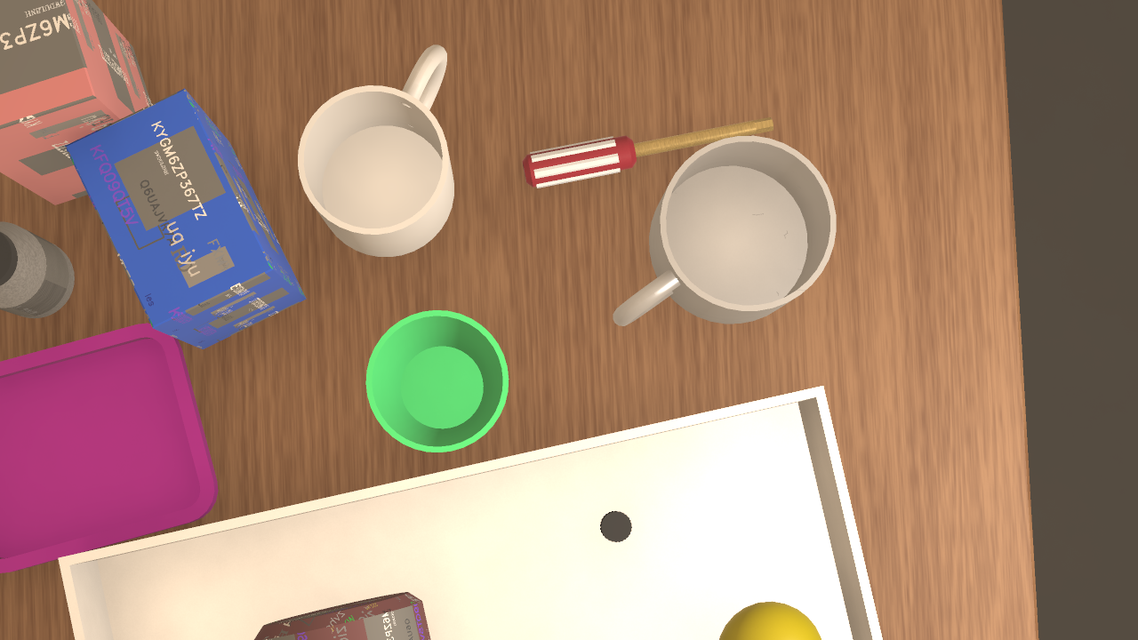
**How far is the screwdriver seen at (619,153) from where the picture was taken? Tell me briefly.**
116.7 centimetres.

**Guess how far the cap seen at (615,526) is from the lens. Tell me briefly.**
Roughly 115.2 centimetres.

**quick q: the point at (275,200) under 200 centimetres from the cam? Write 1 for yes and 0 for no.**
1

**In this image, which is closer: the point at (818,624) or the point at (70,152)? Tell me briefly.**
It looks like the point at (70,152) is nearer.

**How far away does the mug seen at (737,233) sit from the point where this was shot? Tell me briefly.**
The depth is 118.0 centimetres.

**The point at (661,549) — depth? Tell me briefly.**
The camera is 116.7 centimetres from the point at (661,549).

**Measure the mug seen at (737,233) to the point at (275,200), straight line. Tell me briefly.**
It comes to 25.5 centimetres.

